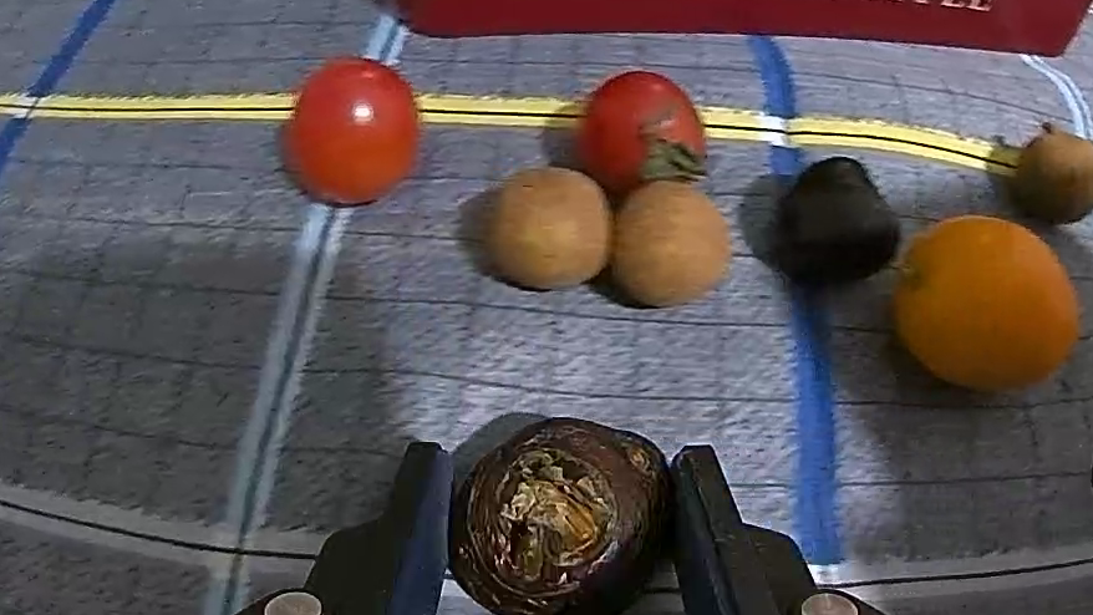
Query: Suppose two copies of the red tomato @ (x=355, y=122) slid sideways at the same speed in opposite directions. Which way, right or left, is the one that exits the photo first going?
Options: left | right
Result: left
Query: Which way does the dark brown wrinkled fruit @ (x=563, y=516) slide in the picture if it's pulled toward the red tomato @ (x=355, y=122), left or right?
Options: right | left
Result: left
